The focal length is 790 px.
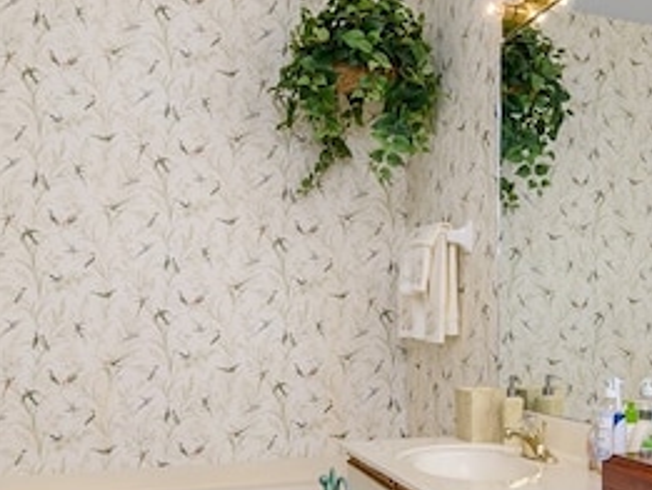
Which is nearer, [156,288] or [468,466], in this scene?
[468,466]

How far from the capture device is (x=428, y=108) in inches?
119

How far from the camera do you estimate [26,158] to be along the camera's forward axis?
321cm

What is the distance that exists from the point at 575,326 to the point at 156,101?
195cm

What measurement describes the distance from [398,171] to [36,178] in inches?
54.8

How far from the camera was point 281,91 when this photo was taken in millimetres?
3262

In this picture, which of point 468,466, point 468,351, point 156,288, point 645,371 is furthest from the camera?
point 156,288

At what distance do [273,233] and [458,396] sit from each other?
47.4 inches

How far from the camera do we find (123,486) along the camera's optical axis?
3.08 meters

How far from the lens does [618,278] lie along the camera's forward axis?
1.92 metres

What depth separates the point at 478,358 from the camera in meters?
2.65

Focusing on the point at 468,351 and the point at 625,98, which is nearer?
the point at 625,98

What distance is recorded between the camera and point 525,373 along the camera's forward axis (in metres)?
2.34

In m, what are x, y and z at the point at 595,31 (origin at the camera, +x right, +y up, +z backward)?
(0.72, 0.57, -2.09)

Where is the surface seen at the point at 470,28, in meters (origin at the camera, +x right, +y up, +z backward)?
(0.52, 0.75, -2.83)

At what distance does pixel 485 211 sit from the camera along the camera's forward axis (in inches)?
103

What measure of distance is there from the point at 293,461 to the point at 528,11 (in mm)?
1975

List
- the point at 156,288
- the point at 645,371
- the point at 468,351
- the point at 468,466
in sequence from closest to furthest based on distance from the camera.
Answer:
the point at 645,371 < the point at 468,466 < the point at 468,351 < the point at 156,288

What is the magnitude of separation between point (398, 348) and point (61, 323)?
1318 millimetres

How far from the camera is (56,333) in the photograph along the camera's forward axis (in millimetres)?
3174

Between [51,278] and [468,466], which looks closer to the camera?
[468,466]

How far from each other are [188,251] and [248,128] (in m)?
0.55

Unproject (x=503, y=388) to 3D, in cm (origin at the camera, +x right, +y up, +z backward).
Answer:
(56, -45, -243)
